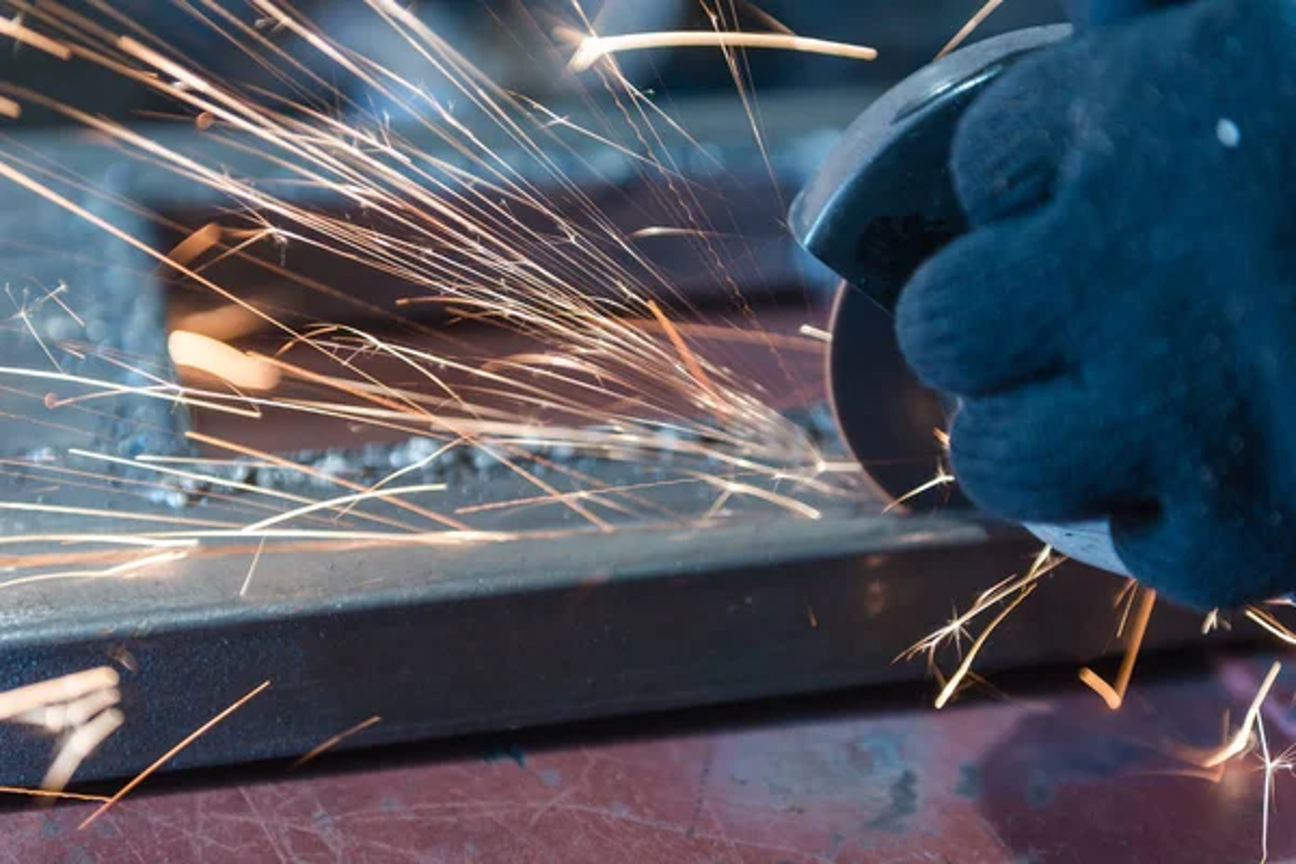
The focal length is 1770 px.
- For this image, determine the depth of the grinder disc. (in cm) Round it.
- 42 cm
